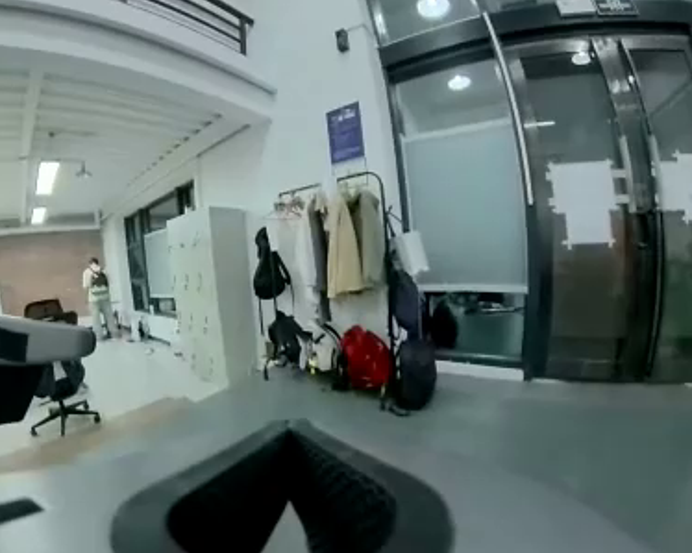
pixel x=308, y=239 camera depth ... 1.92 m
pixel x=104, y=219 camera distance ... 5.01 m
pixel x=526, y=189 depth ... 1.88 m
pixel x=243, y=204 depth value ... 2.77 m
